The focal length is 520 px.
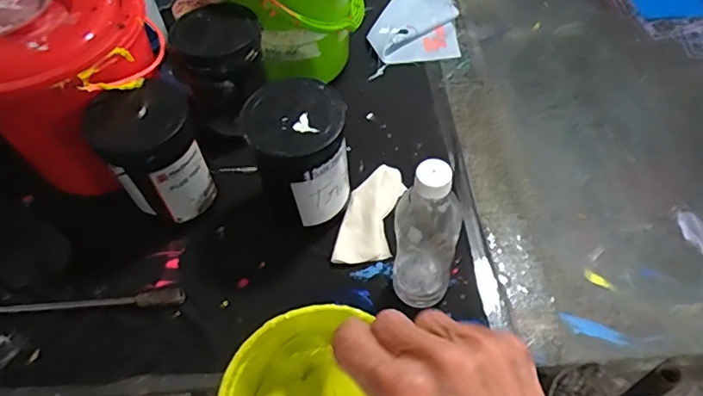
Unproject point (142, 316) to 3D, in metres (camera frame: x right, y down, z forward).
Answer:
(-0.230, 0.130, 0.572)

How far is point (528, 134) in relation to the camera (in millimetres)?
691

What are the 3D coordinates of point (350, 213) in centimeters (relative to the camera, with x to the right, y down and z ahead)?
(-0.2, 1.8, 62.2)

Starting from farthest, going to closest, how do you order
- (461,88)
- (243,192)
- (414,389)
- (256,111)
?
(461,88) > (243,192) > (256,111) > (414,389)

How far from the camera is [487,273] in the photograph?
58.6 cm

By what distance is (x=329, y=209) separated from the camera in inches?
23.66

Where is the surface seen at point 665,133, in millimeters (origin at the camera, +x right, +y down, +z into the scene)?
(404, -84, 668)

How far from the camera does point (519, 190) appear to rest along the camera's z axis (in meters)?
0.641

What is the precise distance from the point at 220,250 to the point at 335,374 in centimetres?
30.3

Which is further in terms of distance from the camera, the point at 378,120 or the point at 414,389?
the point at 378,120

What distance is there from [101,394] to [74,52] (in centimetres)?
35.7

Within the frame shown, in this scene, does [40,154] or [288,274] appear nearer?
[288,274]

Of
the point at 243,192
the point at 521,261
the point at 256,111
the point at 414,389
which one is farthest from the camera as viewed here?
the point at 243,192

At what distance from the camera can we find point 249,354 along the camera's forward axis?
338 mm

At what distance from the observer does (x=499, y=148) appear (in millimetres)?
678

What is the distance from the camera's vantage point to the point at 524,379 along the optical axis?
22.6 cm

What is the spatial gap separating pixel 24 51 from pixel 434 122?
0.488 meters

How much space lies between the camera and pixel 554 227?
0.608 m

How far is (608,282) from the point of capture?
568mm

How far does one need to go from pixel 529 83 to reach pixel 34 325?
0.698m

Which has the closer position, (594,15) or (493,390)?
(493,390)

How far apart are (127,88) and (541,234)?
49.7 cm

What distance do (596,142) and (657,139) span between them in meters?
0.074
